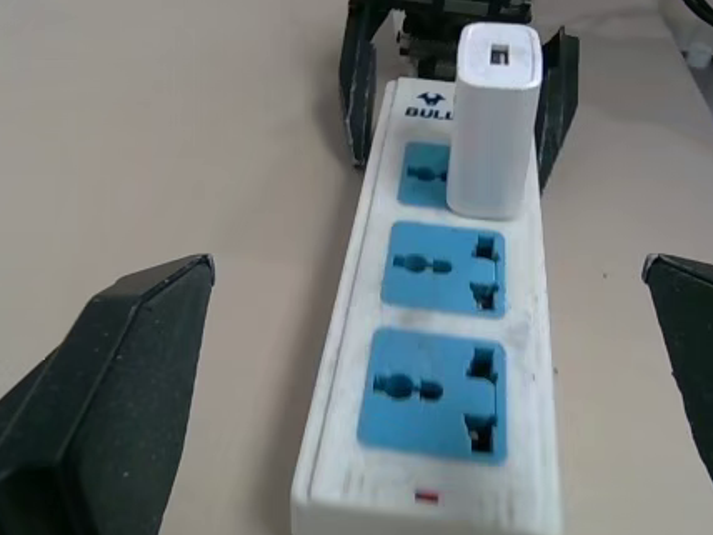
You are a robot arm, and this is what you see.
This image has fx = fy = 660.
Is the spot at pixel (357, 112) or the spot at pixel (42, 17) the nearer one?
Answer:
Looks like the spot at pixel (357, 112).
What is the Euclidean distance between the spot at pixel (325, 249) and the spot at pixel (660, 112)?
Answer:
17.6 centimetres or so.
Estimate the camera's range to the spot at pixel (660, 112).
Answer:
Approximately 29.8 centimetres.
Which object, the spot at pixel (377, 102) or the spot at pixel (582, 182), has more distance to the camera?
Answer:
I'd go with the spot at pixel (377, 102).
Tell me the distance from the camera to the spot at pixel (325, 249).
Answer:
Estimated at 23.8 centimetres.
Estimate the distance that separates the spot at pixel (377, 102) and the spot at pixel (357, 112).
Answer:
Somewhere around 4.9 centimetres.
